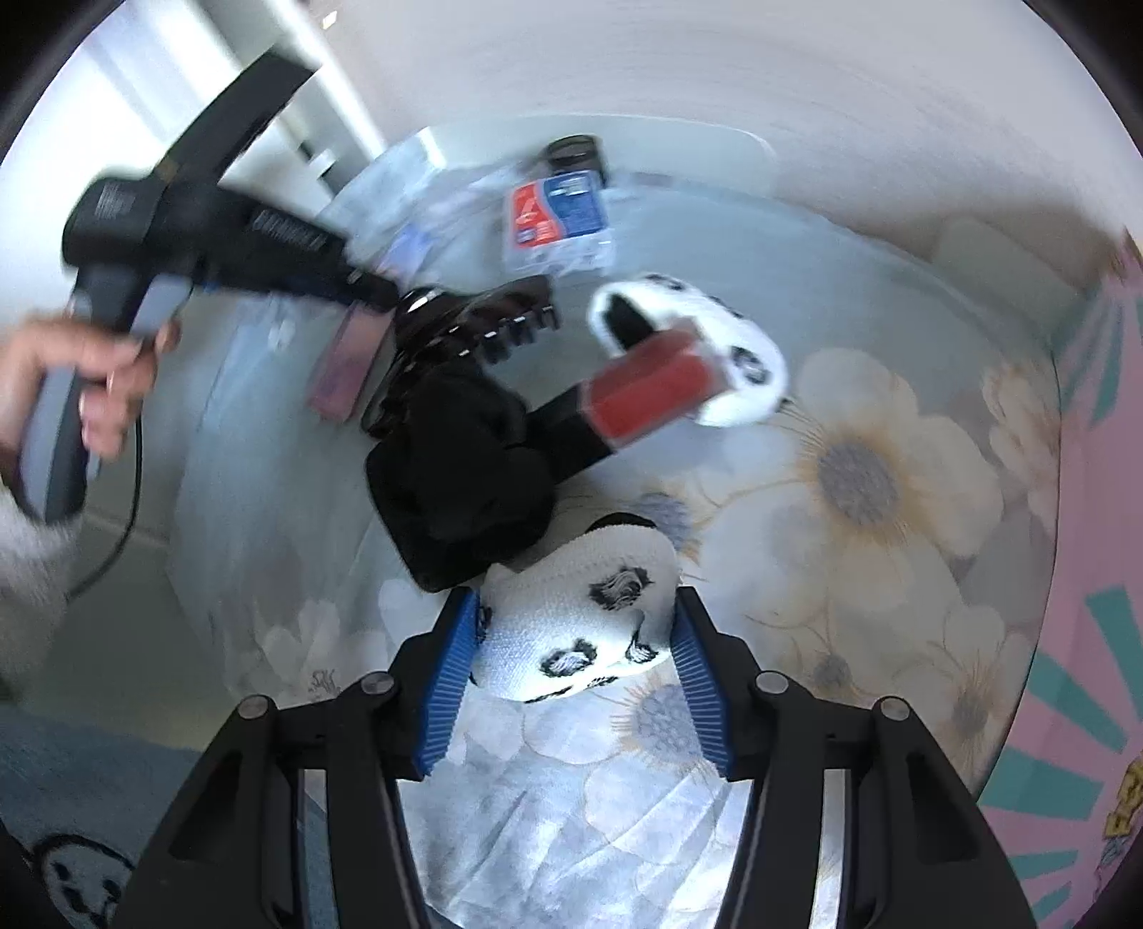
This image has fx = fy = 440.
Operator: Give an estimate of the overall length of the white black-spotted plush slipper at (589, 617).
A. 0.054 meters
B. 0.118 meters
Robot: A
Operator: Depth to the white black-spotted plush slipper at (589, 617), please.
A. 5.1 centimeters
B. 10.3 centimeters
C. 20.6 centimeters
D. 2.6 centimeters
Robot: B
